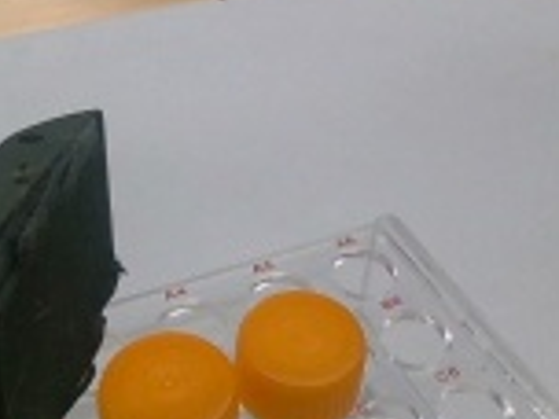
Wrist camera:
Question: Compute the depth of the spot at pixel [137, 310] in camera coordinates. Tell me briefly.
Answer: 7.8 inches.

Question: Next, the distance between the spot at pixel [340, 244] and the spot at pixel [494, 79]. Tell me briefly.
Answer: 9.5 inches

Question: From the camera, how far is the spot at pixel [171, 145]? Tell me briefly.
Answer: Roughly 14.3 inches from the viewpoint.

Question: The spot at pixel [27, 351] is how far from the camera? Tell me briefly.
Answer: I'd say 3.0 inches.

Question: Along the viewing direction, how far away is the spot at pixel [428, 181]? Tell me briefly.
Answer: The camera is 13.9 inches from the spot at pixel [428, 181].

